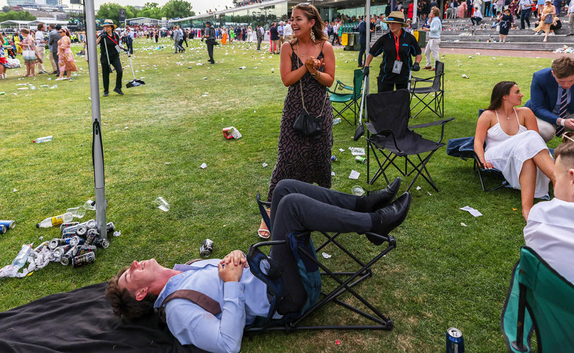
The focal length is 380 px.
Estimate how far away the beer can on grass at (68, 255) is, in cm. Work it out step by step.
Edges: (76, 245), (62, 265)
Real size ≈ 19.0 cm
Apparent size = √((76 − 62)² + (265 − 245)²) = 24 px
Distance from the camera = focal length × real size ÷ apparent size = 380 × 19.0 ÷ 24 = 300.8 cm
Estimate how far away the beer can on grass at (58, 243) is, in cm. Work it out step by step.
Edges: (48, 247), (66, 240)
Real size ≈ 16.3 cm
Apparent size = √((66 − 48)² + (247 − 240)²) = 19 px
Distance from the camera = focal length × real size ÷ apparent size = 380 × 16.3 ÷ 19 = 326.0 cm
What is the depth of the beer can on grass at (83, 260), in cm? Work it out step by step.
Edges: (71, 263), (95, 256)
Real size ≈ 19.6 cm
Apparent size = √((95 − 71)² + (263 − 256)²) = 25 px
Distance from the camera = focal length × real size ÷ apparent size = 380 × 19.6 ÷ 25 = 297.9 cm
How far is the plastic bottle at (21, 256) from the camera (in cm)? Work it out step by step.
Edges: (30, 244), (16, 266)
Real size ≈ 21.6 cm
Apparent size = √((30 − 16)² + (266 − 244)²) = 26 px
Distance from the camera = focal length × real size ÷ apparent size = 380 × 21.6 ÷ 26 = 315.7 cm
